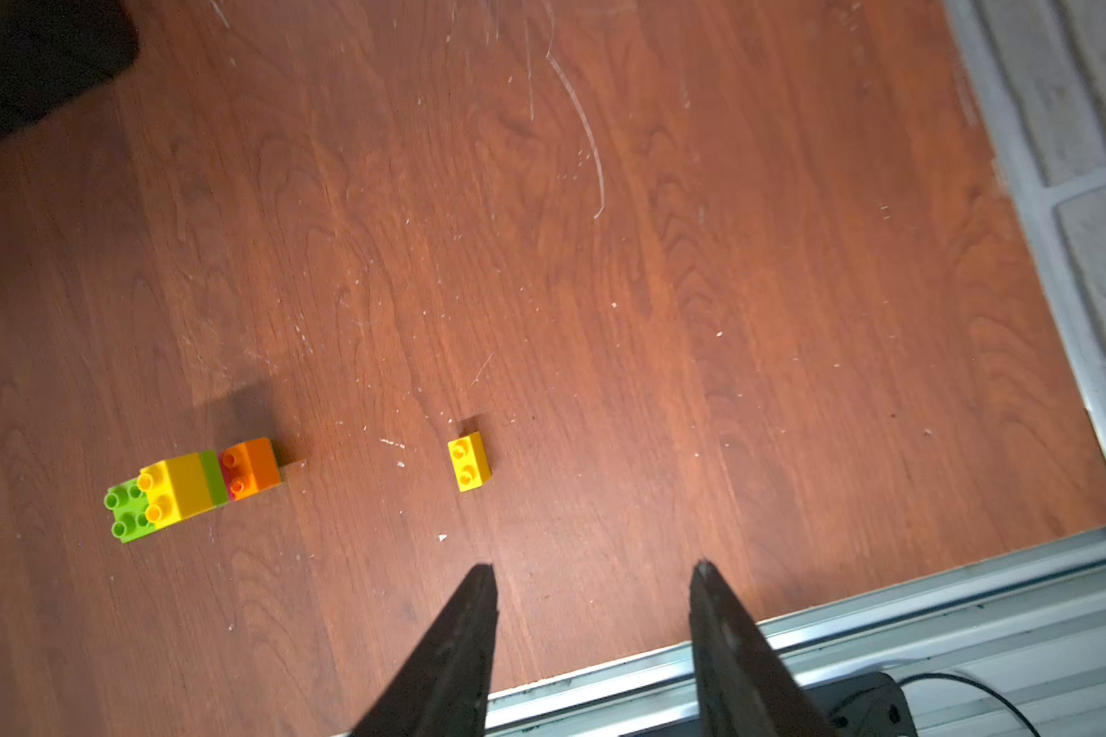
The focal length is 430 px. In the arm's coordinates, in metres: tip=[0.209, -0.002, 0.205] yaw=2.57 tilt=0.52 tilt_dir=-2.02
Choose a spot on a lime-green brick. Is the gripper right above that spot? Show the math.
Lime-green brick: pixel (126, 502)
Where the gripper would land: (619, 441)
Gap right in the picture ≈ -0.288 m
Gap up in the picture ≈ -0.029 m
Picture right, in the arm's axes = (cos(yaw), sin(yaw)) = (cos(2.57), sin(2.57)) = (-0.841, 0.541)
Picture up, in the arm's axes = (-sin(yaw), cos(yaw)) = (-0.541, -0.841)
Move = gap right × picture right + gap up × picture up = -0.288 × (-0.841, 0.541) + (-0.029) × (-0.541, -0.841) = (0.258, -0.131) m
Goal = tip + move = (0.209, -0.002) + (0.258, -0.131) = (0.467, -0.133) m
Length of the move = √(0.258² + (-0.131)²) = 0.289 m
Lined up (within 0.02 m)? 0.289 ≥ 0.02, so no
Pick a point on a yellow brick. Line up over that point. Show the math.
Yellow brick: pixel (469, 457)
Where the gripper would land: (619, 441)
Gap right in the picture ≈ -0.097 m
Gap up in the picture ≈ -0.009 m
Picture right, in the arm's axes = (cos(yaw), sin(yaw)) = (cos(2.57), sin(2.57)) = (-0.841, 0.541)
Picture up, in the arm's axes = (-sin(yaw), cos(yaw)) = (-0.541, -0.841)
Move = gap right × picture right + gap up × picture up = -0.097 × (-0.841, 0.541) + (-0.009) × (-0.541, -0.841) = (0.086, -0.045) m
Goal = tip + move = (0.209, -0.002) + (0.086, -0.045) = (0.295, -0.047) m
Length of the move = √(0.086² + (-0.045)²) = 0.097 m
Lined up before the move (within 0.02 m)? 0.097 ≥ 0.02, so no
